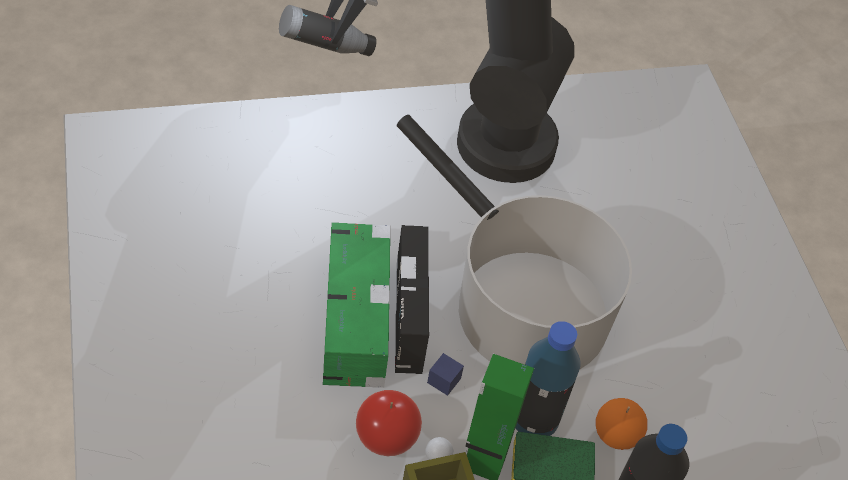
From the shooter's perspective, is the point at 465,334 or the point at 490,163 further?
the point at 490,163

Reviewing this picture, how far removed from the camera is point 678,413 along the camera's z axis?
1459 mm

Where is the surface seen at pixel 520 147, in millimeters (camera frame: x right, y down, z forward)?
(133, -127, 1646)

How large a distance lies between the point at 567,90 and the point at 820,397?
0.584 m

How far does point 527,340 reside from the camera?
1.407 m

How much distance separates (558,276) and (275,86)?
58.26 inches

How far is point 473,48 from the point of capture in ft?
9.940

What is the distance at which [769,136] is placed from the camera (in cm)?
293.7

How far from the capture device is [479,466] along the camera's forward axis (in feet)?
4.474

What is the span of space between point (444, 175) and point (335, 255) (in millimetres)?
171

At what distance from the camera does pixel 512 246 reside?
1568 mm

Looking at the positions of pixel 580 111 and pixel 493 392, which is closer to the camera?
pixel 493 392

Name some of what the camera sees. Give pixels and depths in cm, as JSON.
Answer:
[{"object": "box", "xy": [496, 415], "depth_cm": 127.0}]

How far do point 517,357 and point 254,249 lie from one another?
372 mm

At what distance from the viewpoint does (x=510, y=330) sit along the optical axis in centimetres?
140.5

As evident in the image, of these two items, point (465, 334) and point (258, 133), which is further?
point (258, 133)

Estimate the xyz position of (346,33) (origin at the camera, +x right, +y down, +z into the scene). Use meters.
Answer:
(-0.108, -0.287, 1.666)

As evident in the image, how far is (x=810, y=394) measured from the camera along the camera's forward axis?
58.82 inches
